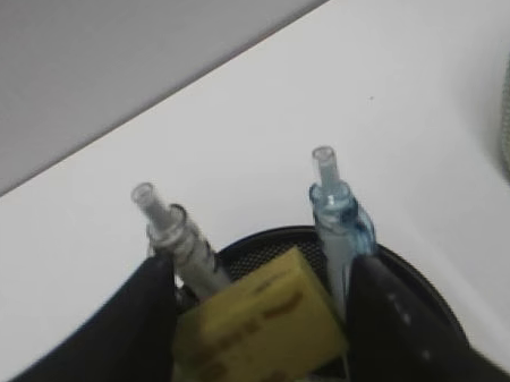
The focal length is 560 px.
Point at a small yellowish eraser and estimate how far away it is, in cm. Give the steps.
Pixel: (262, 333)
Endpoints: (188, 378), (327, 294)
Span in pixels = sqrt((327 - 188)^2 + (378 - 294)^2) = 162 px
Physical span ≈ 3.3 cm
Distance from the camera = focal length * physical span / span in pixels = 560 * 3.3 / 162 = 11.4 cm
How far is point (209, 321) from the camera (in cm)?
11.2
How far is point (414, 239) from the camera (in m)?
0.252
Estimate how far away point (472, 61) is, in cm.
29.7
